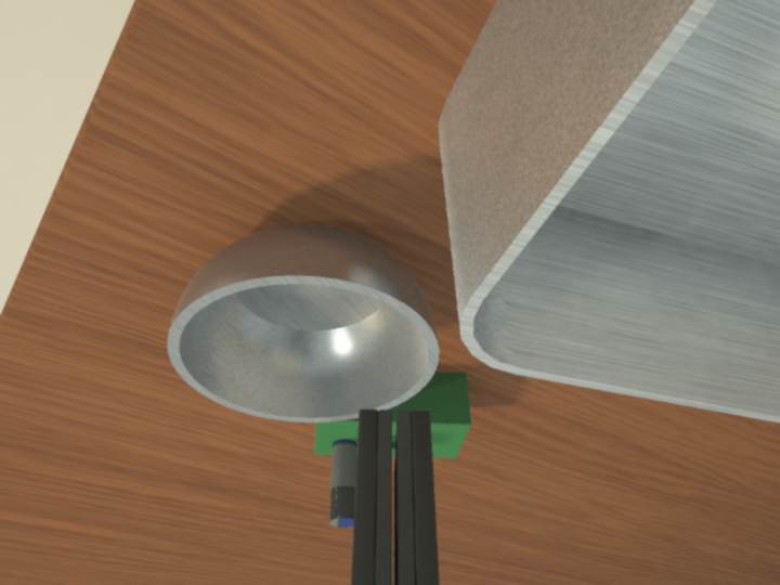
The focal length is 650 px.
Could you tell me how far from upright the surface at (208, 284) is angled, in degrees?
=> 2
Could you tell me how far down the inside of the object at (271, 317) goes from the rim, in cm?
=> 3.4
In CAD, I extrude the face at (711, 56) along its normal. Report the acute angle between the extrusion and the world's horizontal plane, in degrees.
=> 90
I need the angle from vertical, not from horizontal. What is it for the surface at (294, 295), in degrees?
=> 90
